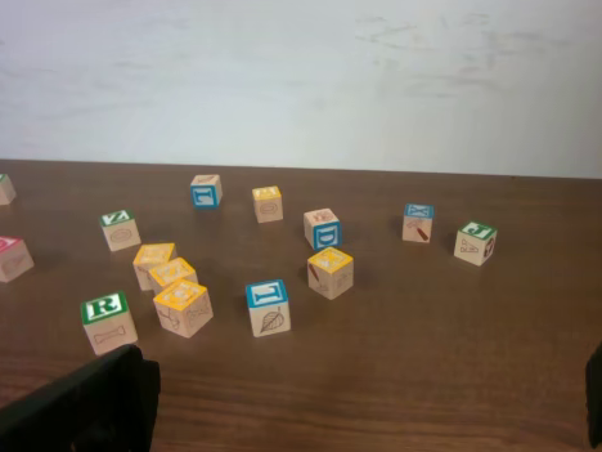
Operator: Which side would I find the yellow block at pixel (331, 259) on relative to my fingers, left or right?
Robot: left
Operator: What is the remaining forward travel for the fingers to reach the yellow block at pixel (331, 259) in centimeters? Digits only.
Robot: 25.3
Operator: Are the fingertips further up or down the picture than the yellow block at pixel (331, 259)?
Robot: down
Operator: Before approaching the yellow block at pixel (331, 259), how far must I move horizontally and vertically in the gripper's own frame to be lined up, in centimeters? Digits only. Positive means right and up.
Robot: [-2.0, -11.7]
